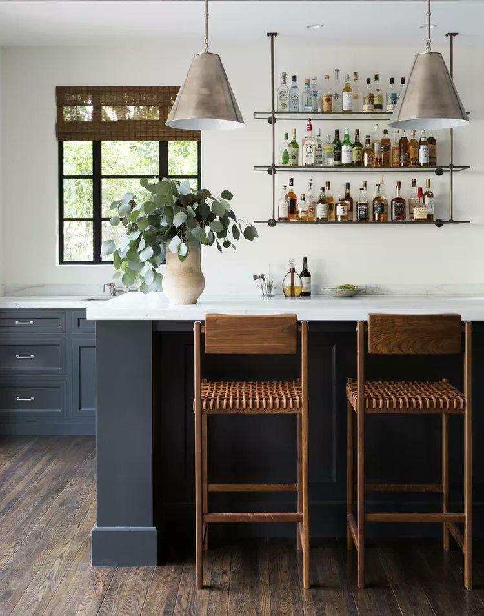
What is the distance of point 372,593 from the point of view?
2436mm

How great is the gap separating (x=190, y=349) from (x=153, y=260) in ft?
1.38

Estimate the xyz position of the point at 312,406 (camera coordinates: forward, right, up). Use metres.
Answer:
(2.91, 0.30, -0.43)

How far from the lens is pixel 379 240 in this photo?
4.71 m

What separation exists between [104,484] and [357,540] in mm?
1011

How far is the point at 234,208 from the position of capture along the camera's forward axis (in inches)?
185

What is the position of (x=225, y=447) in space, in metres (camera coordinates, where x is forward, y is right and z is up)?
(2.93, -0.07, -0.61)

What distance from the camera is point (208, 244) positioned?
2.62 metres

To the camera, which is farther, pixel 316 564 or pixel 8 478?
pixel 8 478

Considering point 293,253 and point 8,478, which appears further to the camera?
point 293,253

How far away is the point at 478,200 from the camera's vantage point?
4.66 m

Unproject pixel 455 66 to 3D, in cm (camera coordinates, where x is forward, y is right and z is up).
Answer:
(461, 147, 167)

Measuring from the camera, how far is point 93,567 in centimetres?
266

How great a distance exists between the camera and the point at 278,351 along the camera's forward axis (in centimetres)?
237

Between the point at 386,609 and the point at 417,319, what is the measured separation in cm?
101

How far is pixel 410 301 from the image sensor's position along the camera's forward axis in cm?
353

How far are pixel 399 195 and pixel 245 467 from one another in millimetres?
2467

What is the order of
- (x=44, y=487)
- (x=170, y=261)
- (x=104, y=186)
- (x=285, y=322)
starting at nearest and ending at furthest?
(x=285, y=322) → (x=170, y=261) → (x=44, y=487) → (x=104, y=186)

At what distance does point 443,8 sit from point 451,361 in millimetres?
2347

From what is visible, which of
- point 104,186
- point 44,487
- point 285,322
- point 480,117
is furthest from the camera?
point 104,186

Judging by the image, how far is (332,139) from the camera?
466cm

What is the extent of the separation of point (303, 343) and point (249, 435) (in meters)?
0.70

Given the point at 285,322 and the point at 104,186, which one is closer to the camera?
the point at 285,322
